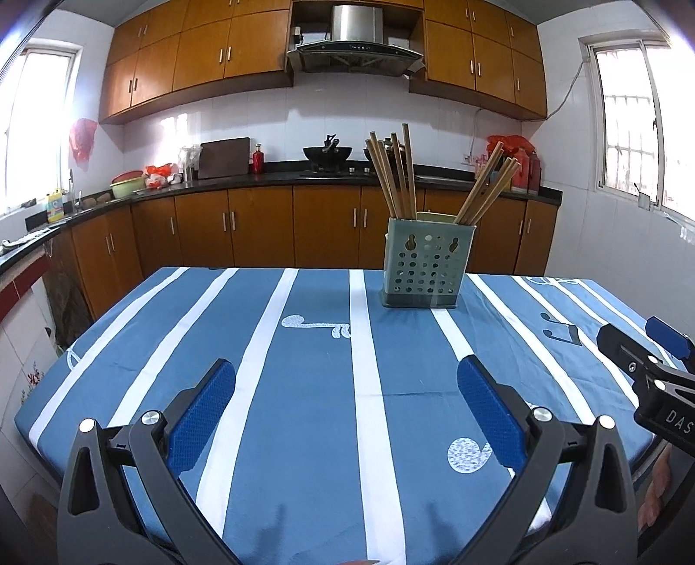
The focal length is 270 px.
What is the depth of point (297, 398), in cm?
25.2
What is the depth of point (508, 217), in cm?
155.1
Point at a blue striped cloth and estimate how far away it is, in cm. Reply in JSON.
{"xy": [348, 446], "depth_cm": 20.2}
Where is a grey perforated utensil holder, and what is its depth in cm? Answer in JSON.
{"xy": [428, 252], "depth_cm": 38.5}
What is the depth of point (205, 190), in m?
1.34
